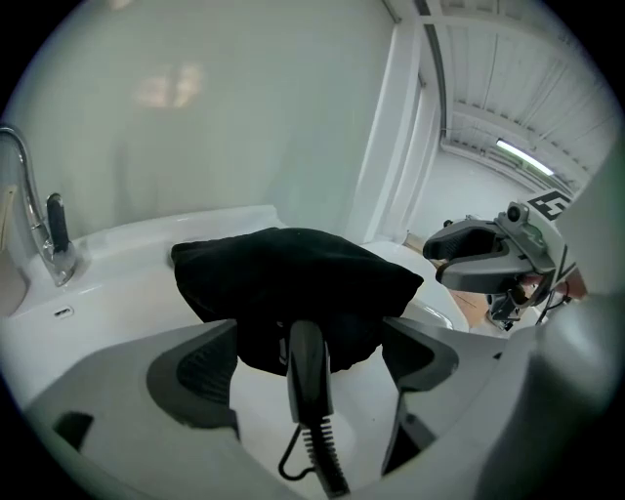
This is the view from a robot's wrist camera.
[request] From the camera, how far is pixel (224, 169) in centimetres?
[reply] Roughly 35.9 cm.
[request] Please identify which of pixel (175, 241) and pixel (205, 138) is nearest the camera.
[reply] Pixel (175, 241).
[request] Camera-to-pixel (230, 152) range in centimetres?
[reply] Roughly 34.9 cm.
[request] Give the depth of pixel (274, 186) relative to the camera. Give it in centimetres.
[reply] Roughly 51.1 cm.
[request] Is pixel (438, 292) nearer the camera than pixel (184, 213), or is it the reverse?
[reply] Pixel (184, 213).
